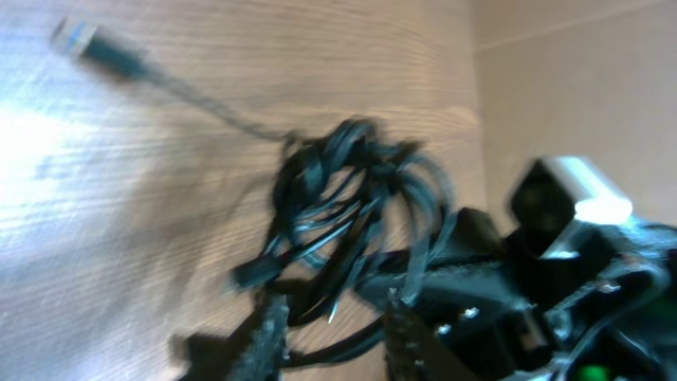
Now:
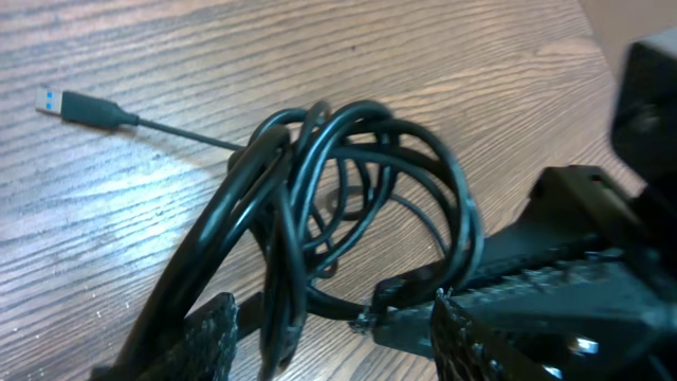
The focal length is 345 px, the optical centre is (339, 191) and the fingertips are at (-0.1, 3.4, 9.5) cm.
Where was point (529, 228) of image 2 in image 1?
[453, 242]
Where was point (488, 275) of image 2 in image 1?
[430, 265]
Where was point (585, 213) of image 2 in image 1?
[481, 239]
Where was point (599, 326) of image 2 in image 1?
[480, 302]
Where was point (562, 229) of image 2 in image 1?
[472, 246]
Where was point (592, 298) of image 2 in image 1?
[480, 287]
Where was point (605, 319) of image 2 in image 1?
[484, 298]
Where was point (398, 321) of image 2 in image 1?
[373, 283]
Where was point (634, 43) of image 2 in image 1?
[536, 160]
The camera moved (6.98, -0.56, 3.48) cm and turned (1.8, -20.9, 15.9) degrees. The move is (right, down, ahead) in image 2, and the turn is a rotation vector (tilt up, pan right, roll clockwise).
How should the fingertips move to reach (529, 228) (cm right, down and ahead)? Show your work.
In image 1: (453, 242)
Lens distortion: small
Without the rotation = (453, 242) rotated by (-1.8, 20.9, -15.9) degrees = (634, 205)
Disparity in x = 634 - 529 = 105 px
Pixels from centre = 634 - 339 = 295 px
Depth = (focal length × move right - pixels from centre × move ahead) / disparity = (345 × 6.98 - 295 × 3.48) / 105 = (2408.1 - 1026.6) / 105 = 1381.5 / 105 = 13.2 cm
Right of the camera = (x - centre x) × depth / focal length = (529 - 339) × 13.2 / 345 = 7.3 cm
Down from the camera = (y - centre y) × depth / focal length = (228 - 191) × 13.2 / 345 = 1.4 cm
From the fingertips = (right, down, depth) - fingertips = (7.3, 1.4, 13.2) - (-0.1, 3.4, 9.5) = (7.4, -2.0, 3.7) cm
Between the fingers? no
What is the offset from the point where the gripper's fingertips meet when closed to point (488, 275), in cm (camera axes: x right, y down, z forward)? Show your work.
In image 1: (430, 265)
Lens distortion: small
Without the rotation = (430, 265) rotated by (-1.8, 20.9, -15.9) degrees = (610, 239)
Disparity in x = 610 - 488 = 122 px
Pixels from centre = 610 - 339 = 271 px
Depth = (focal length × move right - pixels from centre × move ahead) / disparity = (345 × 6.98 - 271 × 3.48) / 122 = (2408.1 - 943.08) / 122 = 1465.02 / 122 = 12.0 cm
Right of the camera = (x - centre x) × depth / focal length = (488 - 339) × 12.0 / 345 = 5.2 cm
Down from the camera = (y - centre y) × depth / focal length = (275 - 191) × 12.0 / 345 = 2.9 cm
From the fingertips = (right, down, depth) - fingertips = (5.2, 2.9, 12.0) - (-0.1, 3.4, 9.5) = (5.3, -0.5, 2.5) cm
Between the fingers? no
